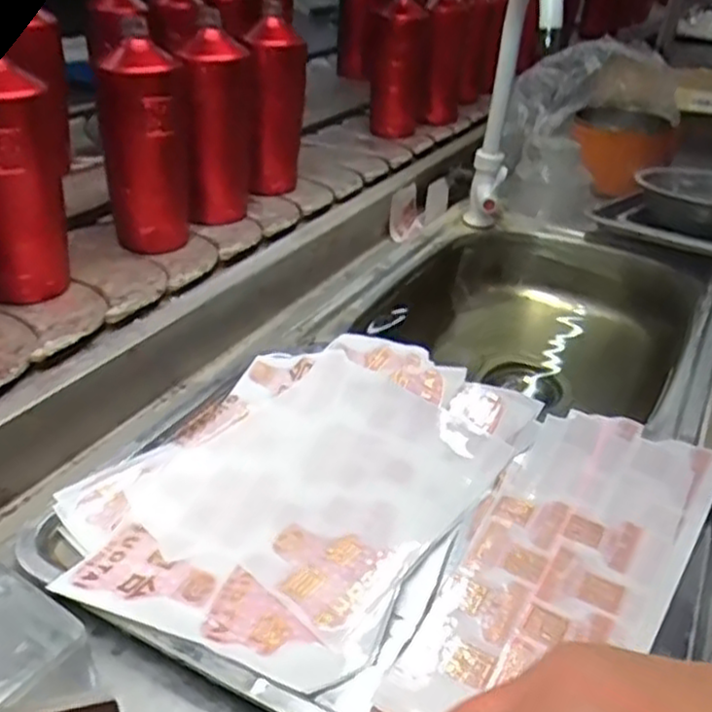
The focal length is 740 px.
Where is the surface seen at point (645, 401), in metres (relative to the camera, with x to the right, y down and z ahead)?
(0.313, 0.049, 0.802)

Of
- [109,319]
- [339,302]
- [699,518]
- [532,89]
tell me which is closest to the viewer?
[699,518]

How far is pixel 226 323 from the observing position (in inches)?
29.21

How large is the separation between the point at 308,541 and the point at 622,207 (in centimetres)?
73.3

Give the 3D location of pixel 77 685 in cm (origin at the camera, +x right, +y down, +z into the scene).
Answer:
(-12.9, 15.2, 34.4)

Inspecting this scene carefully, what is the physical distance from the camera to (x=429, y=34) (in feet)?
3.93

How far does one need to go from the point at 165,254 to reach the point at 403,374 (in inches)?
12.30

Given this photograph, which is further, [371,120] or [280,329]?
[371,120]

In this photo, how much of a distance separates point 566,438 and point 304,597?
23.3 centimetres

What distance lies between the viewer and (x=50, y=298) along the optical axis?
26.72 inches

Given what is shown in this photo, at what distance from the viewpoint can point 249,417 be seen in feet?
1.87

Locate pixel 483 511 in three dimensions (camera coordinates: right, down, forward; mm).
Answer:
(85, 104, 495)

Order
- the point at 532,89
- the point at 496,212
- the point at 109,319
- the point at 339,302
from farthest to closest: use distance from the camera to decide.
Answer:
the point at 532,89
the point at 496,212
the point at 339,302
the point at 109,319

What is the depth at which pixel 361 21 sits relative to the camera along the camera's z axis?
1.47 metres

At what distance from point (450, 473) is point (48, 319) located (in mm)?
370

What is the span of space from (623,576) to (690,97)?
121.6cm

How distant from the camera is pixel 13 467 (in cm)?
53.1

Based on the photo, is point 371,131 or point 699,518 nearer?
point 699,518

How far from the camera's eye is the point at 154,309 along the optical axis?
684 millimetres

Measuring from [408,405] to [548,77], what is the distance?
79.4cm

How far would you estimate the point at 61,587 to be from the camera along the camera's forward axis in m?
0.41

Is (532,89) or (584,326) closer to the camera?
(584,326)

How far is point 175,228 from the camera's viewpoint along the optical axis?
0.78 metres
